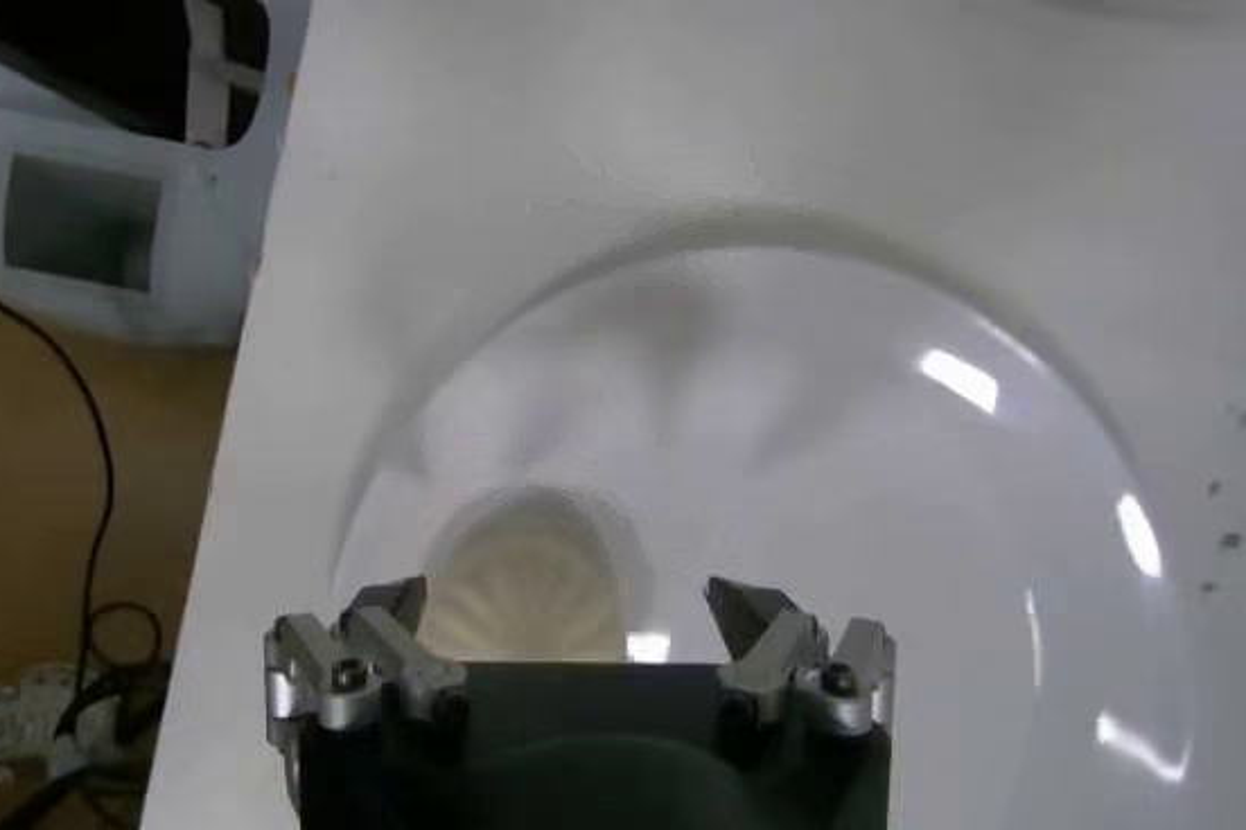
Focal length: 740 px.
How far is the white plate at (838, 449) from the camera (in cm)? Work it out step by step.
Real size ~ 29.7 cm
Edge pixels: (455, 370), (1188, 666)
Size in pixels = sqrt((1188 - 455)**2 + (666 - 370)**2) = 791 px
Distance from the camera = focal length * real size / size in pixels = 740 * 29.7 / 791 = 27.8 cm
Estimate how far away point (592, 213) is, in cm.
29.5
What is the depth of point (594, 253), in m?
0.295
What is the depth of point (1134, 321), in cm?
29.5
